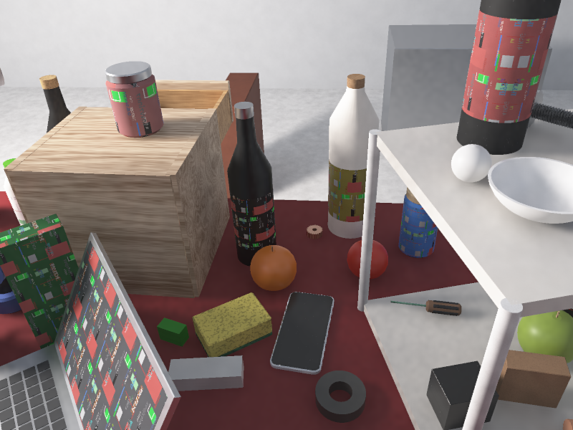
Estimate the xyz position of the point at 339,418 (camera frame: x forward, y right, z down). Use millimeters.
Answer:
(638, 69, 267)

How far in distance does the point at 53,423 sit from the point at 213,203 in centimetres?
43.7

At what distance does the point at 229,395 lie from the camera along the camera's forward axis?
0.683m

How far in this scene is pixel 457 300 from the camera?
794 millimetres

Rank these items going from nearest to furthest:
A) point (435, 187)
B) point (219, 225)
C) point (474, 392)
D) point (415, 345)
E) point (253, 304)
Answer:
point (474, 392), point (435, 187), point (415, 345), point (253, 304), point (219, 225)

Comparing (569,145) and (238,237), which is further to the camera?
(238,237)

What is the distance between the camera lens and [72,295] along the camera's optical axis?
0.721 m

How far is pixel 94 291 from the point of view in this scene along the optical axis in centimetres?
66.1

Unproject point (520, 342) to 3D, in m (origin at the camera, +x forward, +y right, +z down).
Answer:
(0.686, 0.329, 0.180)

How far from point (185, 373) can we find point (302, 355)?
6.76 inches

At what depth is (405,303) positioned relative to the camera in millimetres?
778

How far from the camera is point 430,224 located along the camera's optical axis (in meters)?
0.859

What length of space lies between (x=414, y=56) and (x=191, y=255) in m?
2.225

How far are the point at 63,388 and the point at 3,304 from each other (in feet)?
0.722

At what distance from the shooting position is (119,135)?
82.4 centimetres

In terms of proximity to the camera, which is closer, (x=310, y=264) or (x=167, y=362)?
(x=167, y=362)

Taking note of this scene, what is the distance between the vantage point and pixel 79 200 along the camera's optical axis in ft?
2.463
